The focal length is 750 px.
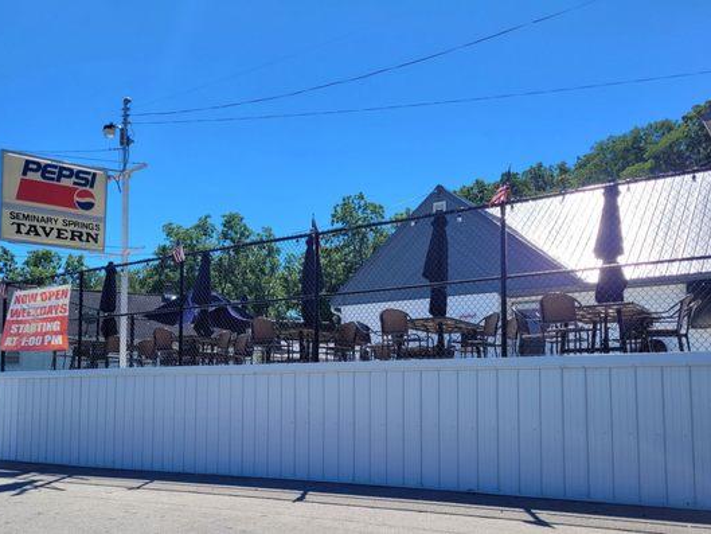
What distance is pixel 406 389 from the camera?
8.50 meters

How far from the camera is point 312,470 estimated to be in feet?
29.8

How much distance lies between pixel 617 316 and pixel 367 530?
3711 mm

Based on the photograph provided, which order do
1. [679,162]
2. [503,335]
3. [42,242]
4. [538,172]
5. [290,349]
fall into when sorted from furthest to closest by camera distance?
[538,172]
[679,162]
[42,242]
[290,349]
[503,335]

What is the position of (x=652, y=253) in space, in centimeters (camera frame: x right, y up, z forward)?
(614, 28, 1569)

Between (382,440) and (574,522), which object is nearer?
(574,522)

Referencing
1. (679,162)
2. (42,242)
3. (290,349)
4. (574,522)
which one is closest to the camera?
(574,522)

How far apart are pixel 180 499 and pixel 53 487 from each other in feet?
7.66

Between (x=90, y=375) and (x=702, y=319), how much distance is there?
10093mm

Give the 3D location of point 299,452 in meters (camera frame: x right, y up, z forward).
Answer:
(-0.69, -2.27, 9.21)

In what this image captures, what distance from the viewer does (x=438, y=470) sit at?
26.8ft

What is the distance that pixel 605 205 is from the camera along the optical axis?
27.6ft

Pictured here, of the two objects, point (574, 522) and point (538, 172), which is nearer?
point (574, 522)

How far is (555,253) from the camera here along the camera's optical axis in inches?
694

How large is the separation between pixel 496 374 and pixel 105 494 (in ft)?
15.3

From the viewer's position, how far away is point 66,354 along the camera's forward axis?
14493mm

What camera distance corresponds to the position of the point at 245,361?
41.9 ft

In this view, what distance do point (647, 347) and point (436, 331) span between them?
2590 millimetres

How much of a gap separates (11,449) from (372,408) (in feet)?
24.2

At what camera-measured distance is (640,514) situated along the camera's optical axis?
6657 mm

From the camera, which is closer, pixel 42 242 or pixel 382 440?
pixel 382 440

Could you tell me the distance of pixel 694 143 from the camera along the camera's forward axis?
44.0 meters

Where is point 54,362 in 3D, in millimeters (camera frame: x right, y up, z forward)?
(-5299, -1680, 13170)
